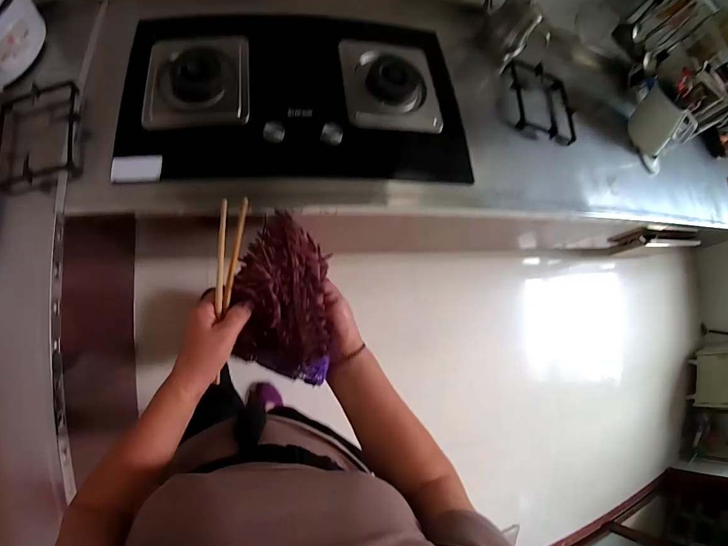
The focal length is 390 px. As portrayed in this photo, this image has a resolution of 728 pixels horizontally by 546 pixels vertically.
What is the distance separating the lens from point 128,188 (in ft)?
1.947

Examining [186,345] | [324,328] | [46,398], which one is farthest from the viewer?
[46,398]

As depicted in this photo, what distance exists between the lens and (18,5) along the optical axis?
40.1 cm

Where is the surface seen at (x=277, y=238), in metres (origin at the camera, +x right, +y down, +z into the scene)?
(-0.095, -0.038, 0.425)

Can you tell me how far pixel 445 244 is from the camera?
163.0 centimetres

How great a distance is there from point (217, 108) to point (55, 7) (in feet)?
2.064

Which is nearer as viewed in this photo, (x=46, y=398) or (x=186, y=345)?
(x=186, y=345)

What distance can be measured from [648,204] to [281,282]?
1.242m

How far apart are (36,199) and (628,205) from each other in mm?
1521

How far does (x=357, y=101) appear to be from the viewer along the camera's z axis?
0.735m

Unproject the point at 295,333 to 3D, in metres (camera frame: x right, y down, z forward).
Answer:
(-0.077, 0.070, 0.437)

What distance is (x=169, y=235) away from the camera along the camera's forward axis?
1170 mm

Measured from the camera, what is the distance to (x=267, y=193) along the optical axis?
681 millimetres

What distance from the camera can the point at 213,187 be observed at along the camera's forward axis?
0.643 metres

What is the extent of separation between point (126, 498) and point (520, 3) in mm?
1178

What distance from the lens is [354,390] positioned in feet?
1.496

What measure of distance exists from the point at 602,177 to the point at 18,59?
1.487 metres

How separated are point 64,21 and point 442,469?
3.925 ft

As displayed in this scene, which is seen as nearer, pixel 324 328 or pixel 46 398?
pixel 324 328

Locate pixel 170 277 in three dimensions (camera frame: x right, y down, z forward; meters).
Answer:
(-0.636, 0.018, 1.174)

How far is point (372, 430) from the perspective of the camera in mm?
438

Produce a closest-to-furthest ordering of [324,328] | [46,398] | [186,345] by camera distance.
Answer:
[186,345] < [324,328] < [46,398]
